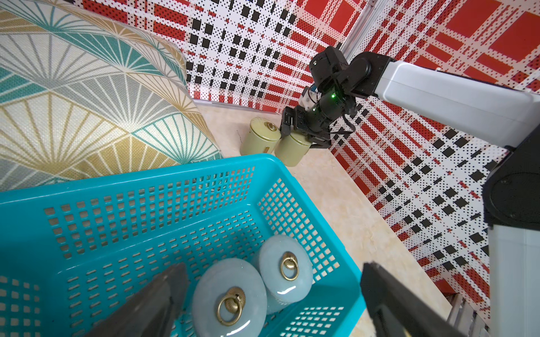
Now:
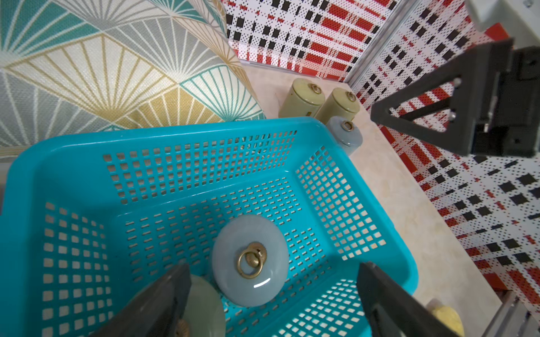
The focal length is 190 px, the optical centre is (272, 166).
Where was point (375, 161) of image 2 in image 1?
[332, 186]
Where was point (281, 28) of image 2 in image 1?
[240, 73]
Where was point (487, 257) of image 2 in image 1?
[436, 264]
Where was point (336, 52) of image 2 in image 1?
[291, 92]
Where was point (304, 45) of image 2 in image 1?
[262, 86]
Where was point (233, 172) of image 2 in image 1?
[192, 211]
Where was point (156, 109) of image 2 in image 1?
[106, 158]
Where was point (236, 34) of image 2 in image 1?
[197, 78]
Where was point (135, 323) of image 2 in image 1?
on the gripper
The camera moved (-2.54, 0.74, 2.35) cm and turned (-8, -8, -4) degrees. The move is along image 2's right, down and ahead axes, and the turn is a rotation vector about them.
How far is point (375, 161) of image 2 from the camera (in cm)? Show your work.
Same point in image 1: (332, 186)
Lens distortion: small
Without the rotation = (332, 186) rotated by (8, 8, 4) degrees = (362, 165)
Shift in x = 362 − 375 = -13 px
Pixels from centre = 362 − 272 = 90 px
Depth = (focal length × move right − pixels from centre × move ahead) / shift = (190 × (-2.54) − 90 × 2.35) / (-13) = (-482.6 − 211.5) / (-13) = -694.1 / (-13) = 53.4 cm
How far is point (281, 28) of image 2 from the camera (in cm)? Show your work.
Same point in image 1: (240, 73)
Lens distortion: small, but non-square pixels can throw off triangulation
Depth ≈ 55.0 cm
